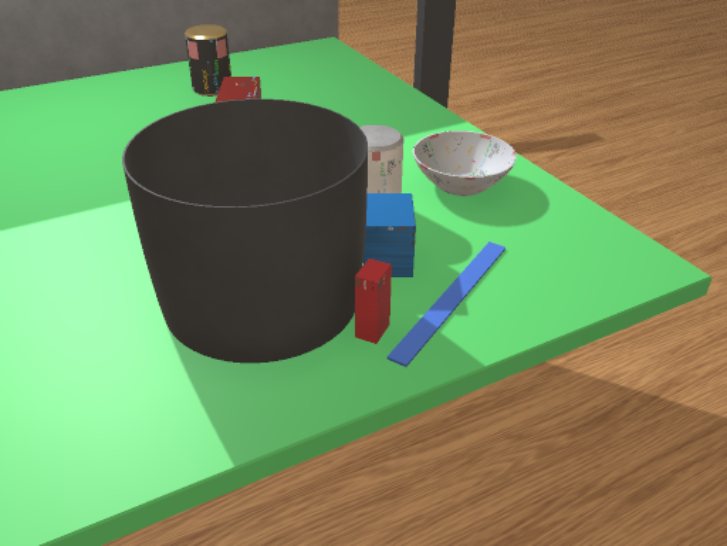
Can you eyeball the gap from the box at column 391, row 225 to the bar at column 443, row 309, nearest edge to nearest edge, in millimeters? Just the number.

46

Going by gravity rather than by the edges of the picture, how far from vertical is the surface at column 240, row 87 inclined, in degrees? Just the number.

90

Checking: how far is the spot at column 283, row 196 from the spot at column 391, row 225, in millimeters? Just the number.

149

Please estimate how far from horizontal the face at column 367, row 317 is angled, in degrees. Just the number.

90

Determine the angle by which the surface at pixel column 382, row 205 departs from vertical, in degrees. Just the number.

90

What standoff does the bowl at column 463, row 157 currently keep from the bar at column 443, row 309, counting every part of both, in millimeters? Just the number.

97

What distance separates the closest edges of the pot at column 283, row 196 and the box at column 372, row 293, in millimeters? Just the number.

9

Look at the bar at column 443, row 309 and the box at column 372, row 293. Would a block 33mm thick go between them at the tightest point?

No.

